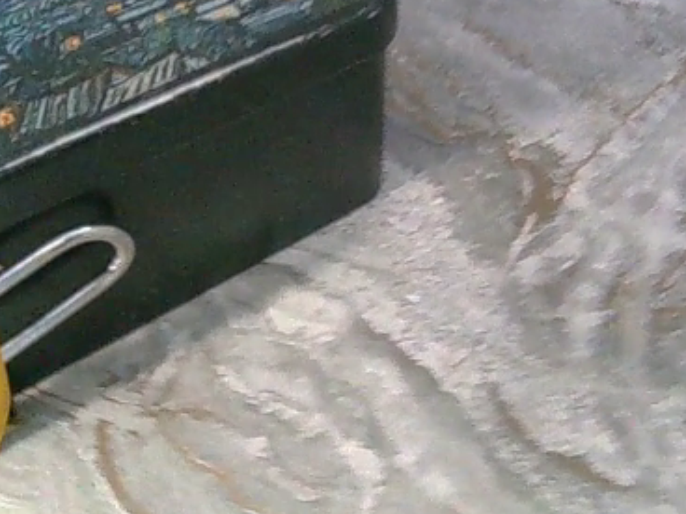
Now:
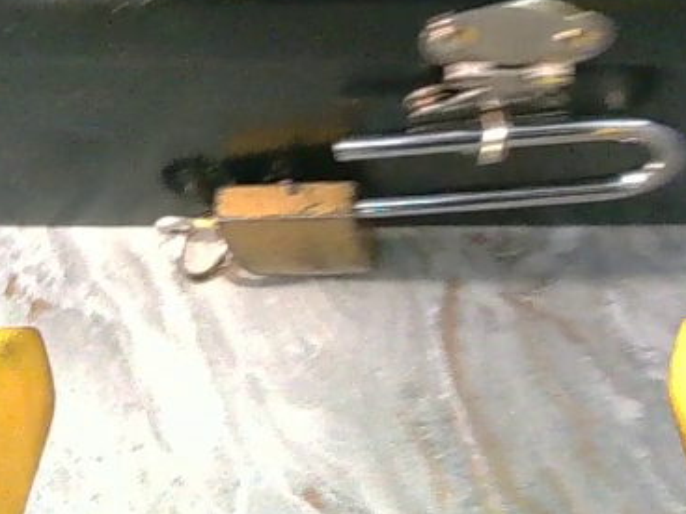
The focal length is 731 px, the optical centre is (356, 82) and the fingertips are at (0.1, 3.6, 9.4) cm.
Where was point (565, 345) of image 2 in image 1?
[198, 425]
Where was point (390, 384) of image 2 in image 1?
out of view
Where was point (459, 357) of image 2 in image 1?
[121, 481]
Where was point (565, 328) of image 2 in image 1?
[195, 412]
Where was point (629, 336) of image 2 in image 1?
[244, 390]
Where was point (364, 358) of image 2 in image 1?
out of view
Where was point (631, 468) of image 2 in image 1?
[270, 486]
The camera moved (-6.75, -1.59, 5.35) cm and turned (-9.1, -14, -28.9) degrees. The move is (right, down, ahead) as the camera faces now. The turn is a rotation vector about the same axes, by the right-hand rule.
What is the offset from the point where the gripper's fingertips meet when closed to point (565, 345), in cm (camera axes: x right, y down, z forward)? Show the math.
Match in image 1: (198, 425)
Lens distortion: small
Corrected for the turn = (198, 425) rotated by (9.1, 14, 28.9) degrees = (271, 221)
Parallax in x = 271 - 565 = -294 px
Pixels from centre = 271 - 356 = -85 px
Depth = (focal length * move right - pixels from centre * move ahead) / parallax = (731 * (-6.75) - (-85) * 5.35) / (-294) = (-4934.25 - (-454.75)) / (-294) = -4479.5 / (-294) = 15.2 cm
Right of the camera = (x - centre x) * depth / focal length = (565 - 356) * 15.2 / 731 = 4.3 cm
Down from the camera = (y - centre y) * depth / focal length = (345 - 82) * 15.2 / 731 = 5.5 cm
Offset = (right, down, depth) - fingertips = (4.3, 5.5, 15.2) - (0.1, 3.6, 9.4) = (4.2, 1.9, 5.8) cm
Between the fingers? no
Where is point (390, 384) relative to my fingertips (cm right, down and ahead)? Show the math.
Match in image 1: out of view, so can't triangulate
Depth ≈ 14.6 cm
Right of the camera = (x - centre x) * depth / focal length = (390 - 356) * 14.6 / 731 = 0.7 cm
Down from the camera = (y - centre y) * depth / focal length = (384 - 82) * 14.6 / 731 = 6.0 cm
Offset = (right, down, depth) - fingertips = (0.7, 6.0, 14.6) - (0.1, 3.6, 9.4) = (0.6, 2.4, 5.2) cm
Between the fingers? no
